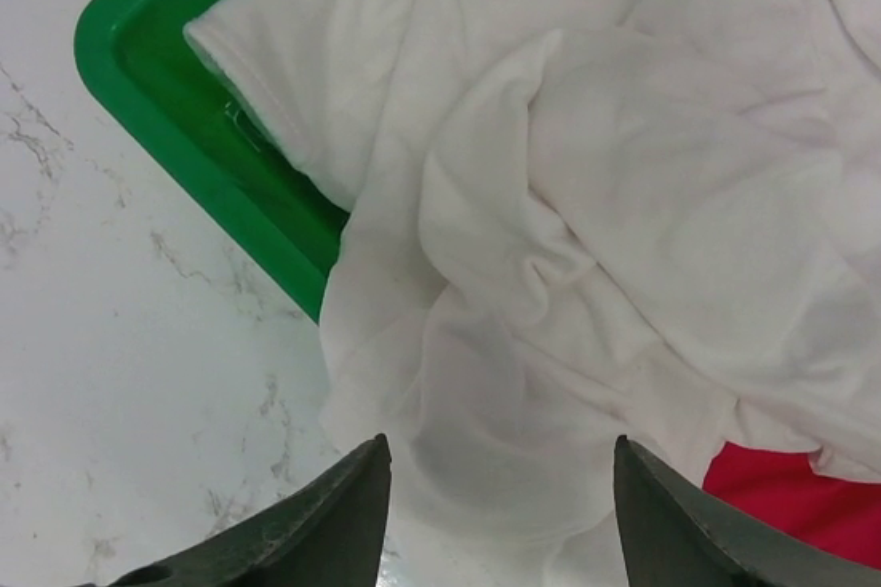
left or right from the jaws to the green tray at pixel (139,69): left
forward distance from the fingertips along the approach axis to the green tray at pixel (139,69): 10.5 cm
